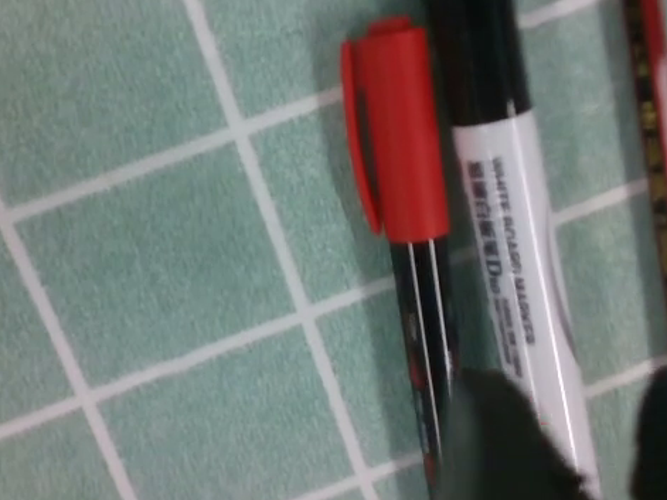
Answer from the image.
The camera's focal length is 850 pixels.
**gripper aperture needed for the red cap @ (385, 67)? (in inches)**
0.6 inches

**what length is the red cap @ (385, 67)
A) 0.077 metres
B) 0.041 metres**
B) 0.041 metres

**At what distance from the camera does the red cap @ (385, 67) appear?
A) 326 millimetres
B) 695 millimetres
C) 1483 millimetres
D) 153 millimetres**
D) 153 millimetres

